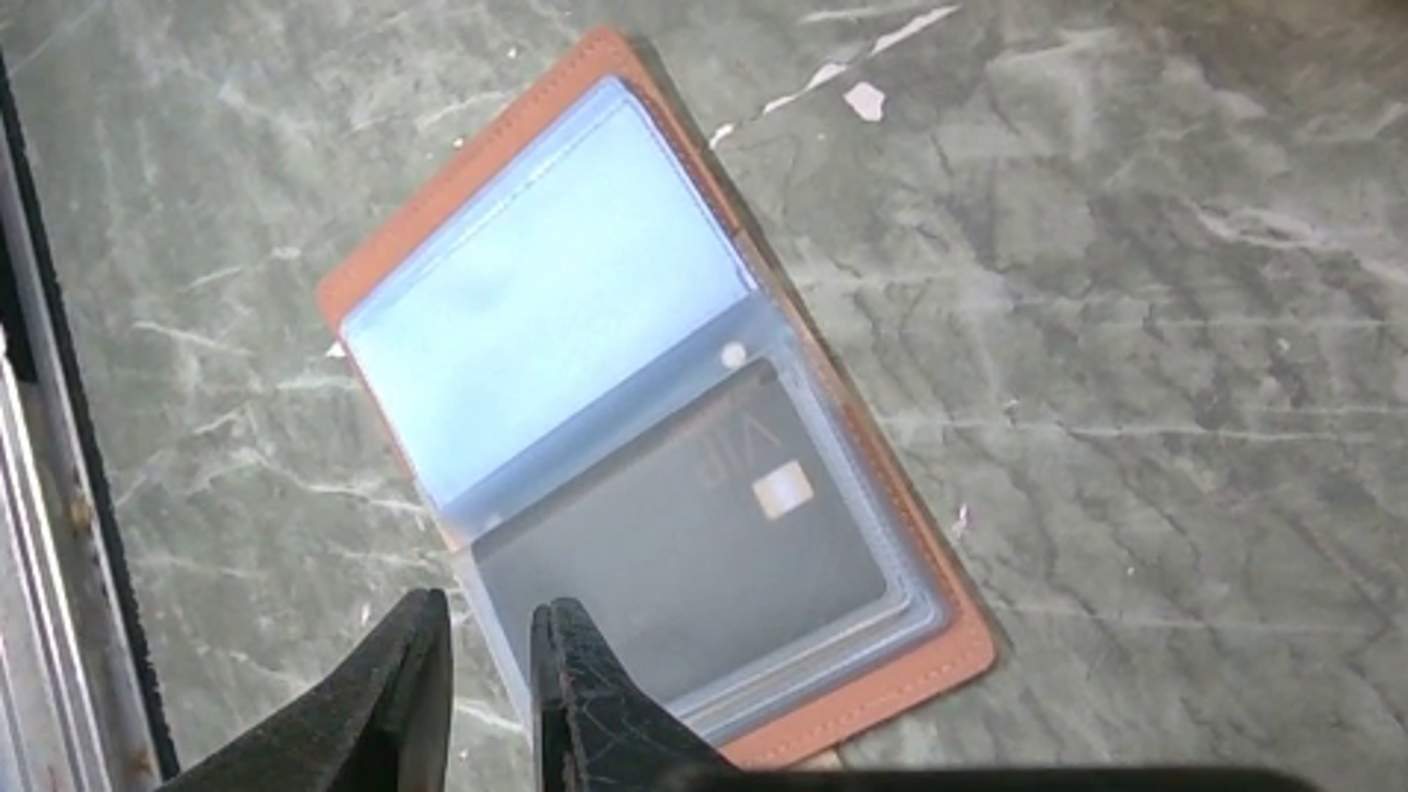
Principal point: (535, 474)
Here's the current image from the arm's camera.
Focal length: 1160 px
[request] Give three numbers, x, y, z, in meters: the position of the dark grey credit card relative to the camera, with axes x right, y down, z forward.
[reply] [0.037, 0.016, 0.242]
